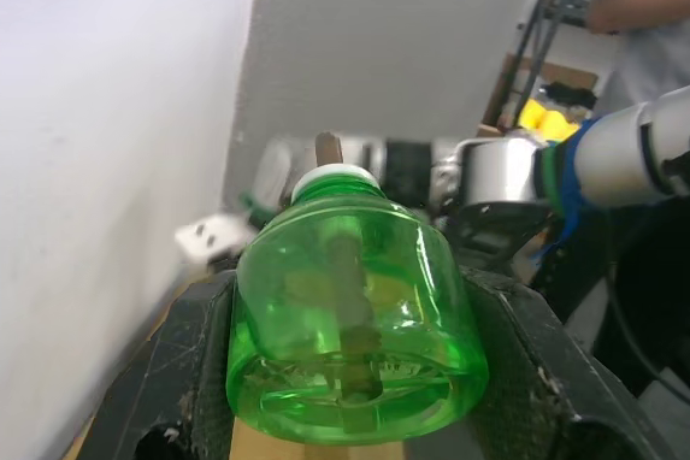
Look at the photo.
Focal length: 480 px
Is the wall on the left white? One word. Yes
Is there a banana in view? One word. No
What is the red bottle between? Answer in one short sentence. The bottle is green, not red, and it's between the black gripper fingers.
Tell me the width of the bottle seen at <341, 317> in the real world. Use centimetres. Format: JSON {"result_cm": 4.0}
